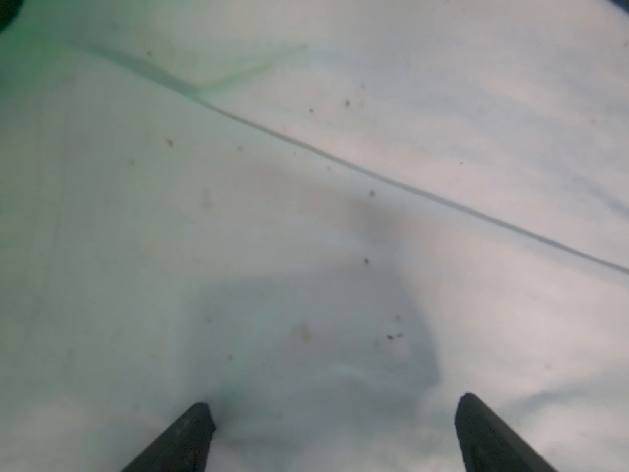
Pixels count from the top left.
depth of the spot at pixel (287,124): 4.0 in
the spot at pixel (139,238) z-depth: 3.8 in
the spot at pixel (252,62) camera depth: 4.0 in
the spot at pixel (78,231) camera depth: 3.7 in
